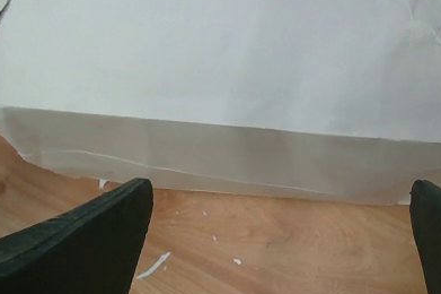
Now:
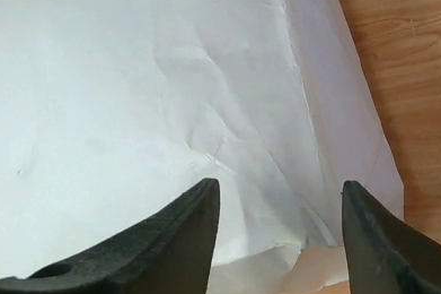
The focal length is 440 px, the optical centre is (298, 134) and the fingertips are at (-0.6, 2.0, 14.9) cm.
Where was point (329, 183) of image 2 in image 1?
out of view
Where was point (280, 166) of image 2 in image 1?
out of view
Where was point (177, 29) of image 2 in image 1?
out of view
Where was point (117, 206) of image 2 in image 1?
[308, 46]
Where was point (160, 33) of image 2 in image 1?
out of view
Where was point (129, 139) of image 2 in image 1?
out of view
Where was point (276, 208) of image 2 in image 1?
out of view
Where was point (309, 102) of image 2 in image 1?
out of view
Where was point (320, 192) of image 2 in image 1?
out of view
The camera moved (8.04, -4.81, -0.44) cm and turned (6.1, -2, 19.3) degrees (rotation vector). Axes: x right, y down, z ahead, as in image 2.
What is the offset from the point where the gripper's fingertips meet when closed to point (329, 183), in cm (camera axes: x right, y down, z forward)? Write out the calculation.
Match in image 1: out of view, so can't triangulate
Depth by eye ≈ 16.8 cm
Right of the camera = (x - centre x) * depth / focal length = (329 - 298) * 16.8 / 440 = 1.2 cm
Down from the camera = (y - centre y) * depth / focal length = (183 - 134) * 16.8 / 440 = 1.9 cm
Offset = (right, down, depth) - fingertips = (1.2, 1.9, 16.8) - (-0.6, 2.0, 14.9) = (1.8, -0.1, 1.9) cm
Would the fingertips close on that exact spot? maybe
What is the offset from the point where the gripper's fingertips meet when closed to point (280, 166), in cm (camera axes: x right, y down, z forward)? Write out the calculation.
Match in image 1: out of view, so can't triangulate
Depth by eye ≈ 17.3 cm
Right of the camera = (x - centre x) * depth / focal length = (280 - 298) * 17.3 / 440 = -0.7 cm
Down from the camera = (y - centre y) * depth / focal length = (166 - 134) * 17.3 / 440 = 1.3 cm
Offset = (right, down, depth) - fingertips = (-0.7, 1.3, 17.3) - (-0.6, 2.0, 14.9) = (-0.1, -0.7, 2.4) cm
Would the fingertips close on that exact spot? no
